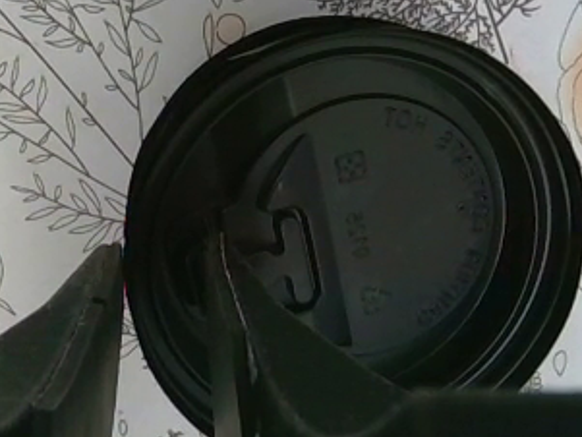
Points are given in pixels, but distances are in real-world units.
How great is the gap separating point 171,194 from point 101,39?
0.043 meters

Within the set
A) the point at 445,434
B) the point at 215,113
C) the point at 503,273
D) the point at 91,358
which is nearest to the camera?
the point at 445,434

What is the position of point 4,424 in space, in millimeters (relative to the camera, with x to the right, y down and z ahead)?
(-23, 17, 60)

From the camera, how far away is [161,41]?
0.177 meters

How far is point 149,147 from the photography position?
6.64 inches

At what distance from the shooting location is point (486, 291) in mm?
189

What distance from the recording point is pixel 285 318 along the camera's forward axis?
0.106 m

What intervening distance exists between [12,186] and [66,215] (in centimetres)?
1.6

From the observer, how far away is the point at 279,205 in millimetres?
173

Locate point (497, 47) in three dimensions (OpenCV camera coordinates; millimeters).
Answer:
(48, -40, 185)

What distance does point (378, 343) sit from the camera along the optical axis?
0.616 feet

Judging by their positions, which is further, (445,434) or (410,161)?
(410,161)

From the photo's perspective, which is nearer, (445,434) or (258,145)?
(445,434)

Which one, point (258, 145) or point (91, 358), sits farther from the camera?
point (258, 145)

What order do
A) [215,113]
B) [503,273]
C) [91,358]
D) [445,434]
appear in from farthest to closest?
[503,273] > [215,113] > [91,358] > [445,434]

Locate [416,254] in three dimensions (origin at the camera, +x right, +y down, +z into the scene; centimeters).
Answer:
(2.8, 0.8, 18.3)

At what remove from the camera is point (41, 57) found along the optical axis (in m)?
0.175

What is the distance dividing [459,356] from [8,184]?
117mm

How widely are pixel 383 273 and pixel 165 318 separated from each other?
0.170 feet

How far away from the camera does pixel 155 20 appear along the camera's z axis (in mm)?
175

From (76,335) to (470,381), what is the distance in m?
0.117

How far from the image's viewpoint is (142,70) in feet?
0.587

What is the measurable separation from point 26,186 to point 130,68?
4.1 cm
